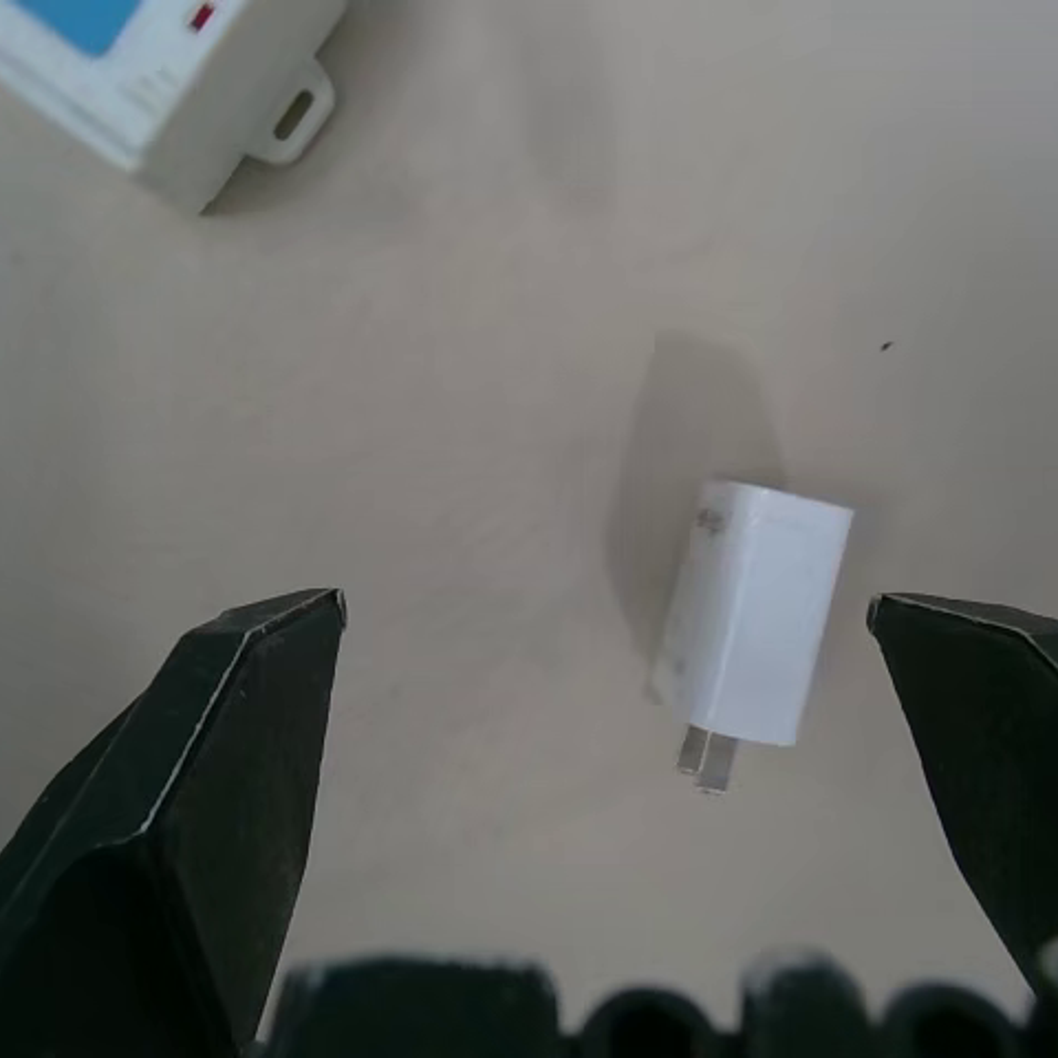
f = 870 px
<question>What is the longest dimension of the white charger?</question>
<answer>Approx. 2.5 inches.</answer>
<question>What is the depth value of the white charger?</question>
<answer>Approx. 6.7 inches.</answer>
